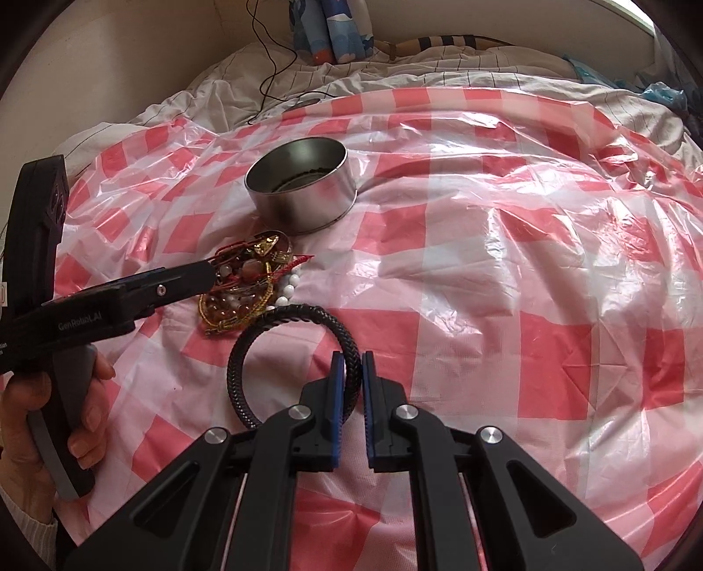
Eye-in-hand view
Question: Depth estimate for the spot at (508, 409), please. A rough figure will do.
Answer: 102 mm

Question: What's the range from the camera to the spot at (183, 363)? A rough figure will do.
Answer: 172 mm

Question: Quick check: how far is the spot at (323, 189) from the spot at (341, 79)? A rough figure will do.
Answer: 550 mm

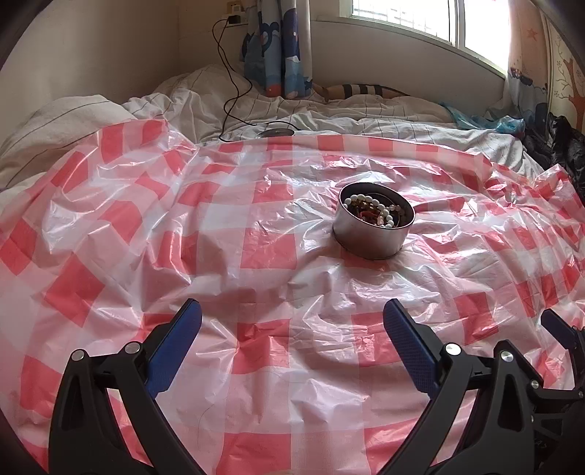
Question: Depth estimate for the spot at (187, 73), please. A rough figure will do.
Answer: 586 mm

Question: What's the range from the camera to the spot at (276, 391)? A rough figure will do.
Answer: 141 mm

Question: Quick check: how far is the spot at (331, 361) from the spot at (187, 73)? A rough figure will do.
Answer: 908 mm

